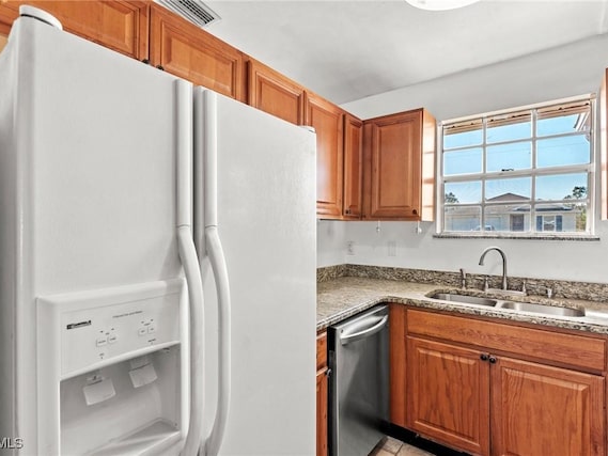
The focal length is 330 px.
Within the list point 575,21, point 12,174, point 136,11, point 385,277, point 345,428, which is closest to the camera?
point 12,174

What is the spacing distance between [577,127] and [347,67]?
161 cm

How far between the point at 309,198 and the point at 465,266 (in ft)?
6.34

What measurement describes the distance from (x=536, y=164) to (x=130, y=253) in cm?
276

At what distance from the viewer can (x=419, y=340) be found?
6.88ft

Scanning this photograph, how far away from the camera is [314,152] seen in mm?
1171

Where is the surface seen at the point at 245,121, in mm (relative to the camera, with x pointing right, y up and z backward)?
(-156, 282, -872)

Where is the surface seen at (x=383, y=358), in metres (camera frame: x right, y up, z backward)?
(0.49, -0.82, -2.11)

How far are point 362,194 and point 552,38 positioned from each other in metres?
1.55

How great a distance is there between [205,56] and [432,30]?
143 cm

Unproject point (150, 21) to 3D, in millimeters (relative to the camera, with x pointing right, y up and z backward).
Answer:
(-583, 780, -1235)

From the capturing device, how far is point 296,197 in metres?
1.06

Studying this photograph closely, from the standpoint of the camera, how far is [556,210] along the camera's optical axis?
7.80ft

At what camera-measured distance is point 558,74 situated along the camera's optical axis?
91.5 inches

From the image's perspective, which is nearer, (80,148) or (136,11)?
(80,148)

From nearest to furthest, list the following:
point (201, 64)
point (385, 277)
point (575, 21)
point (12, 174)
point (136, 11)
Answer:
point (12, 174) < point (136, 11) < point (201, 64) < point (575, 21) < point (385, 277)

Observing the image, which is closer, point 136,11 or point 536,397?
point 136,11

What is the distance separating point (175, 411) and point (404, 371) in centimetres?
177

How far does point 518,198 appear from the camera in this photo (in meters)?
2.52

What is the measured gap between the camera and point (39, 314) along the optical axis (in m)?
0.52

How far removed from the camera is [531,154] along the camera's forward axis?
2.48 metres

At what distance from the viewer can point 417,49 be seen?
2266mm
